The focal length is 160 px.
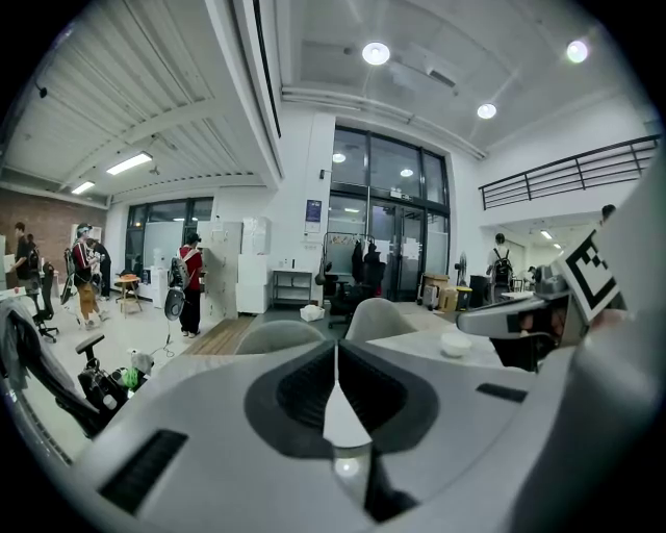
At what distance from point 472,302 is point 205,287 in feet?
19.10

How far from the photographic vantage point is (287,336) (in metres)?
0.46

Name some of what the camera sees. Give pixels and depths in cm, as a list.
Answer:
- grey chairs (380, 316): 87.0 cm

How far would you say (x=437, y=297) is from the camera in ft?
9.91

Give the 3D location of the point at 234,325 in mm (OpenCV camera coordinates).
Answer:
(-1573, 979, 2156)

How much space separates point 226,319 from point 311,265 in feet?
6.09

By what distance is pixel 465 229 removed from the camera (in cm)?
358.2

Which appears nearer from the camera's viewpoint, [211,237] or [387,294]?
[211,237]

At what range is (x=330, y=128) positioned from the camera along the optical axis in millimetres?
2947

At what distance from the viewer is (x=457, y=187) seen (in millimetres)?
3517

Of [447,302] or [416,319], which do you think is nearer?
[416,319]

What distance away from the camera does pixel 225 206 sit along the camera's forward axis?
8.738 ft

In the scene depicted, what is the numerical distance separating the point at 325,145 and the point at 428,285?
388.3 cm

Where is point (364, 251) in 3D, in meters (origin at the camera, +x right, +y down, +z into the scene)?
(0.592, -0.239, 2.940)

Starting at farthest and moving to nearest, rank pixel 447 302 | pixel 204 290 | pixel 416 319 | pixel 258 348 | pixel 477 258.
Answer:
pixel 477 258 > pixel 447 302 > pixel 416 319 > pixel 204 290 > pixel 258 348

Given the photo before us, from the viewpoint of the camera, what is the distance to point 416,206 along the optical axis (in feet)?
12.00

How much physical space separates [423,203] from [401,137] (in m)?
1.97

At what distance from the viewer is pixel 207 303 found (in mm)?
2297
